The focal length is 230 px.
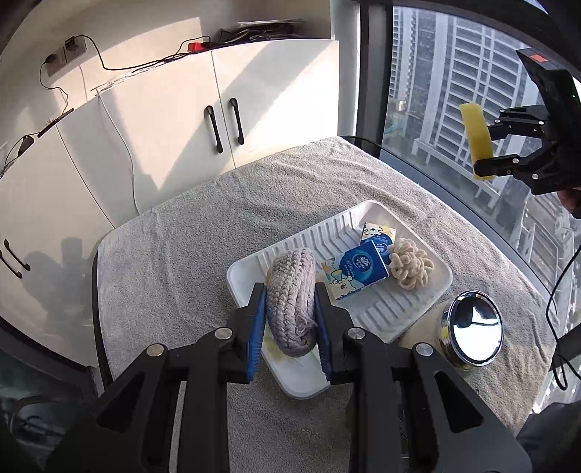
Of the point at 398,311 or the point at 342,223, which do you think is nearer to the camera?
the point at 398,311

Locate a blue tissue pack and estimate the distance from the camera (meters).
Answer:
[358,270], 0.270 meters

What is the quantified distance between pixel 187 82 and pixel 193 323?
0.473m

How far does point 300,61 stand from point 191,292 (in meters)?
0.602

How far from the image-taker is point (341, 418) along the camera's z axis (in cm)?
19.0

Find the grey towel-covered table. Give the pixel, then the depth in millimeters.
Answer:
[180,262], 343 millimeters

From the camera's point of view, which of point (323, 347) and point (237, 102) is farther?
point (237, 102)

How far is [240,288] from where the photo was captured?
0.927 feet

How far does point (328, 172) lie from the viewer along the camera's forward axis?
1.569 feet

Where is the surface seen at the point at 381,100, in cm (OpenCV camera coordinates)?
(31.4, -46.0, 62.7)

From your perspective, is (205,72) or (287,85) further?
(287,85)

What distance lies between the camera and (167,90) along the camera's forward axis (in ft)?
1.175

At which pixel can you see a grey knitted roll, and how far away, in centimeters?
(292,292), 10.3 centimeters

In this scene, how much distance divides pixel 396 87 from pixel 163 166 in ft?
2.565

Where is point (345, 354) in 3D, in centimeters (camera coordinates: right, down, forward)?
(2.0, 4.2, 7.2)

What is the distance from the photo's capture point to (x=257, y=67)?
435 millimetres

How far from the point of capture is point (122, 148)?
37.5 centimetres

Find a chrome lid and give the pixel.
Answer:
(472, 329)

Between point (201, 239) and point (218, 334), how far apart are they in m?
0.326

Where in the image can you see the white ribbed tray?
(367, 314)

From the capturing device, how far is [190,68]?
35.3cm

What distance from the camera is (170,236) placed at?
38.2 centimetres

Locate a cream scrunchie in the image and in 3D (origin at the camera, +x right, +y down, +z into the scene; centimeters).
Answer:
(411,264), at (16.0, 3.8, 26.8)
